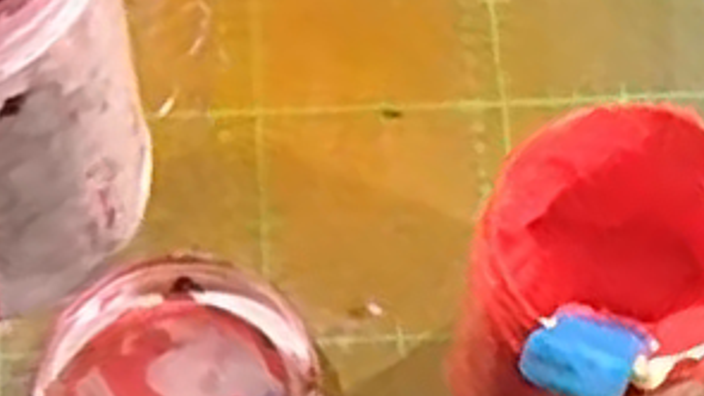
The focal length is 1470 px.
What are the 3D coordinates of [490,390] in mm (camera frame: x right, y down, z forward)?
(48, 66, 505)

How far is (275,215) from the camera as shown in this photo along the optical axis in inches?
22.75

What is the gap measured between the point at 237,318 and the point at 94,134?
166mm

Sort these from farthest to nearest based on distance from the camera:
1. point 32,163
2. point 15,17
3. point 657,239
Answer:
1. point 657,239
2. point 32,163
3. point 15,17

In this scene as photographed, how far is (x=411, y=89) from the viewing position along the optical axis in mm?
617

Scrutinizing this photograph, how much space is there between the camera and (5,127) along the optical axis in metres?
0.354

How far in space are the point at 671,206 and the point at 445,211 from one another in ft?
0.349

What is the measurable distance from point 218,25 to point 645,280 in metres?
0.219

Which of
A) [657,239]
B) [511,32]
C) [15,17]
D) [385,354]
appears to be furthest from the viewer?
[511,32]

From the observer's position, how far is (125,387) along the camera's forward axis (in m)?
0.525

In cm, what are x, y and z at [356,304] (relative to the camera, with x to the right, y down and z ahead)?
(0.2, 4.1, 56.7)

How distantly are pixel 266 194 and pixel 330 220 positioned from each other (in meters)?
0.029

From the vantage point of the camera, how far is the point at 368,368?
21.76 inches

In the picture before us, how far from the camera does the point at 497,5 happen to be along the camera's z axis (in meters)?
0.629

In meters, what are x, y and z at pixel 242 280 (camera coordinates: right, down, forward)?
(-0.042, 0.031, 0.559)

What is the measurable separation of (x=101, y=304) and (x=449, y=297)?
0.435 ft

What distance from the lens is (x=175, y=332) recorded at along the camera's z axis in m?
0.537

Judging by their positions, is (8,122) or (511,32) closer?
(8,122)

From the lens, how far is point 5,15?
332 mm

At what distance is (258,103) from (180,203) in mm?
53

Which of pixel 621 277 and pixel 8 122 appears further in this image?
pixel 621 277

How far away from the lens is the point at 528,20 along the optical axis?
627 millimetres
